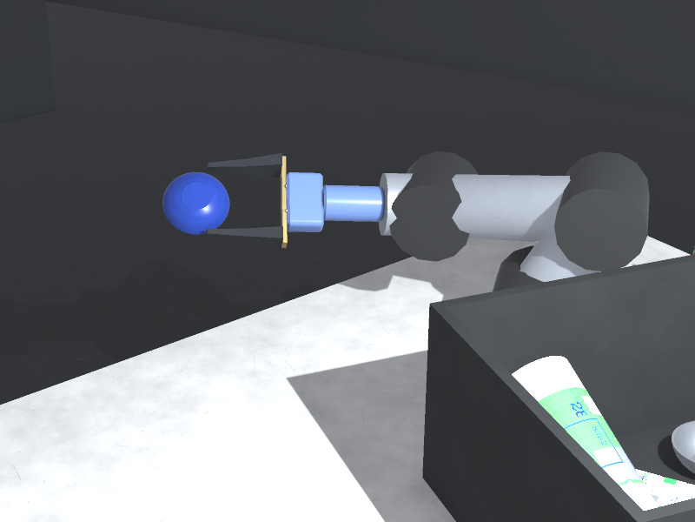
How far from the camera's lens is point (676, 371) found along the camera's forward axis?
1.601 metres

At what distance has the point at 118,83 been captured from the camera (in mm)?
4665

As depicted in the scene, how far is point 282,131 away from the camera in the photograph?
168.21 inches

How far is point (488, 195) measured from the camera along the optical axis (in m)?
1.684

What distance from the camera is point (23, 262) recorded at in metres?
3.450

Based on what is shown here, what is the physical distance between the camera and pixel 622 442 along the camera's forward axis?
1.601 metres

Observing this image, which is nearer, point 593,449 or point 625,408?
point 593,449

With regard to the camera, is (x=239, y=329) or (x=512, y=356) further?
(x=239, y=329)

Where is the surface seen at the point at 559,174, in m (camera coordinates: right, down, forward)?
(0.612, -0.250, 3.989)

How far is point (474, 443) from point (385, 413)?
0.914 ft

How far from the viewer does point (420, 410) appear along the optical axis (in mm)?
1664

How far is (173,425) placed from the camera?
1628 mm

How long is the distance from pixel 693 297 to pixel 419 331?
1.338 ft

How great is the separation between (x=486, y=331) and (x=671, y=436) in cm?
30.1

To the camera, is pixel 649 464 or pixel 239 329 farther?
pixel 239 329

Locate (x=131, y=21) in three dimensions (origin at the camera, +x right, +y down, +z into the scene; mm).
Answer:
(-830, -920, 5306)

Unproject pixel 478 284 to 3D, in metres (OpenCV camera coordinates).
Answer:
(0.186, 0.033, 1.961)

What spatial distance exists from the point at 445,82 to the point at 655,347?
10.533ft

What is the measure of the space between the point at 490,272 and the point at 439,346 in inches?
22.53

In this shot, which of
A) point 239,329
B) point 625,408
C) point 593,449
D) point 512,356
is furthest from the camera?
point 239,329

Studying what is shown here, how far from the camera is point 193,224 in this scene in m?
1.721

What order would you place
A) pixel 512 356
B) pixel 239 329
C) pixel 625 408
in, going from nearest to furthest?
pixel 512 356 → pixel 625 408 → pixel 239 329

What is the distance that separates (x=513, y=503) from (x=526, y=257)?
0.453 meters
